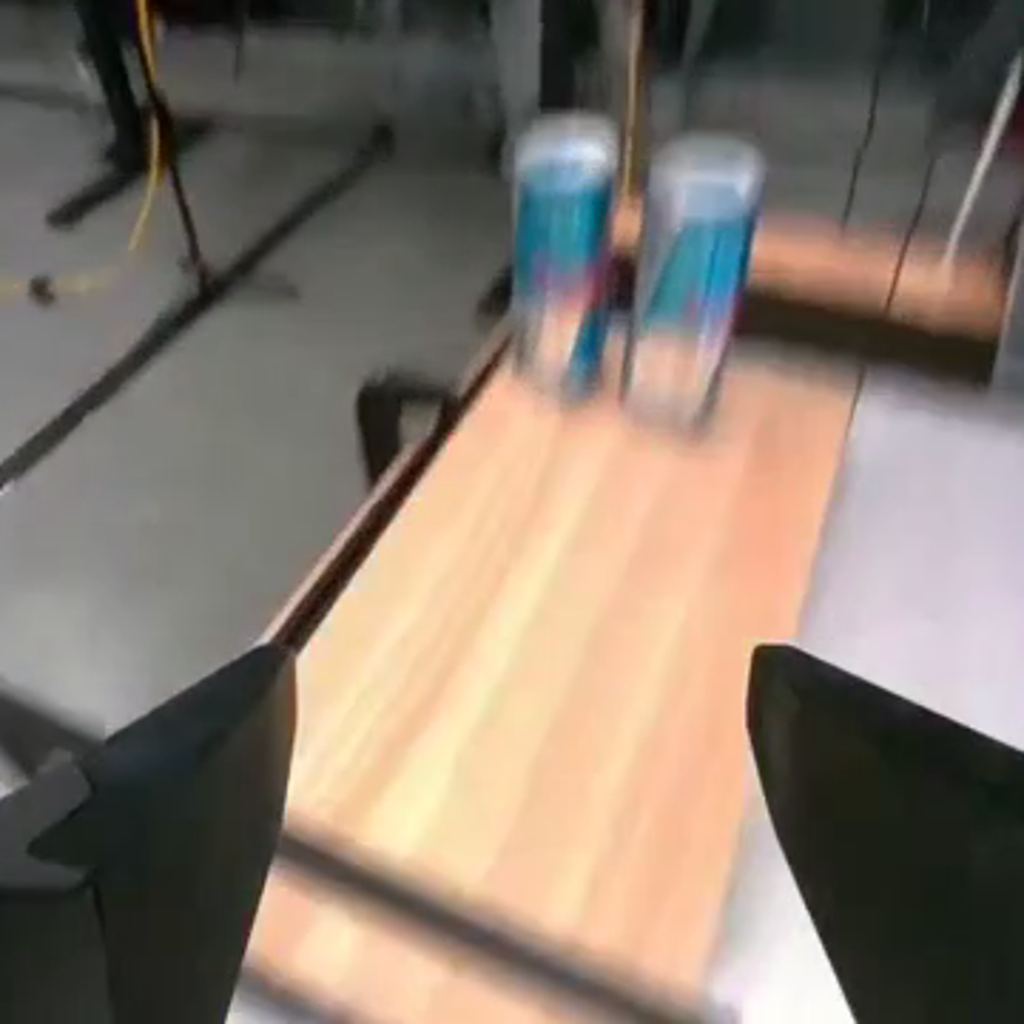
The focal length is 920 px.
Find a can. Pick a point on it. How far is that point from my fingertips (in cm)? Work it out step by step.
Where the fingertips would meet: at (517, 682), depth ≈ 11.0 cm
Can: at (704, 183), depth ≈ 41.4 cm
Ahead = object depth − fingertip depth = 41.4 − 11.0 = 30.4 cm
Right of the fingertips ≈ 11.3 cm
Down from the fingertips ≈ -17.1 cm
Total distance = √(ahead² + right² + down²) = √(30.4² + 11.3² + (-17.1)²) = 36.7 cm
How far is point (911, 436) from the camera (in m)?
0.548
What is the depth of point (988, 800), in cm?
6.7
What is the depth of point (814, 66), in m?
2.700
